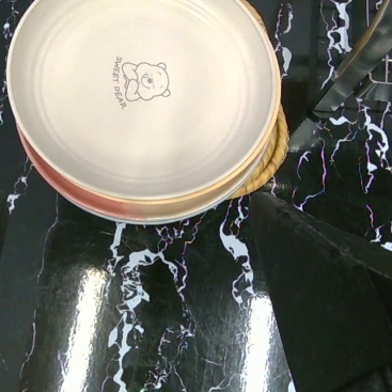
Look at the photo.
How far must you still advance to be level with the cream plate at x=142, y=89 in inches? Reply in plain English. The axial distance from the jaws to the cream plate at x=142, y=89 is 6 inches.
